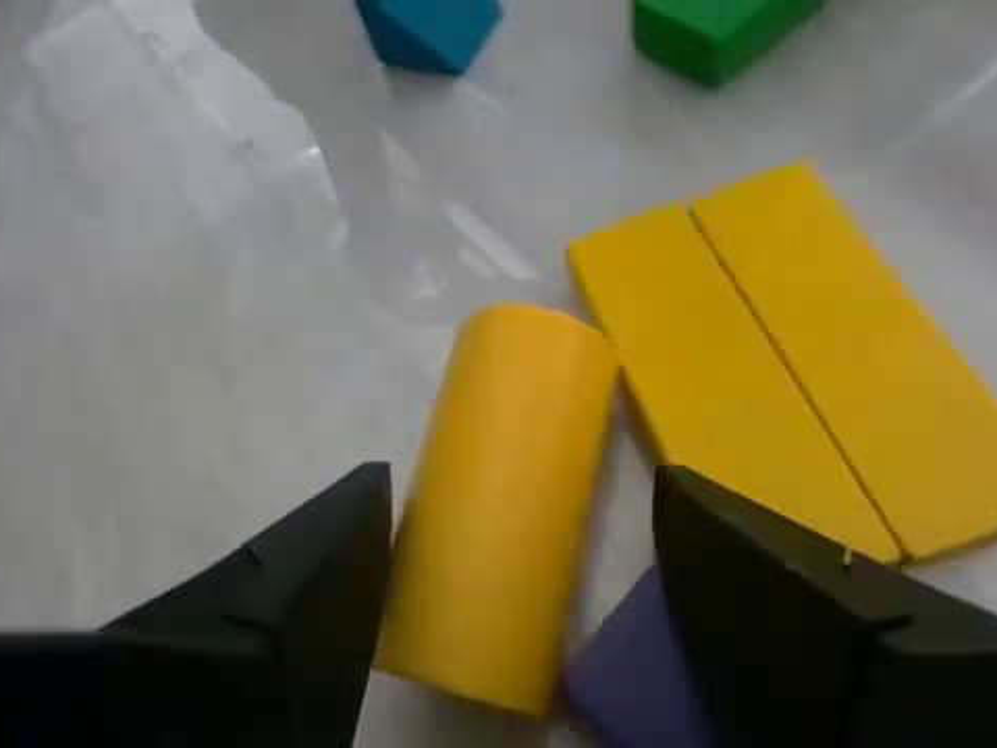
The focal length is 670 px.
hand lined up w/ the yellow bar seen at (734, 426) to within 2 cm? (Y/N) N
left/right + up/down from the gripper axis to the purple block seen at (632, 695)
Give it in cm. Right: 1.3 cm and down: 1.9 cm
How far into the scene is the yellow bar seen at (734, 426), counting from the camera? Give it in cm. 10.9 cm
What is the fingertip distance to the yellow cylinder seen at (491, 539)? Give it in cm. 1.5 cm
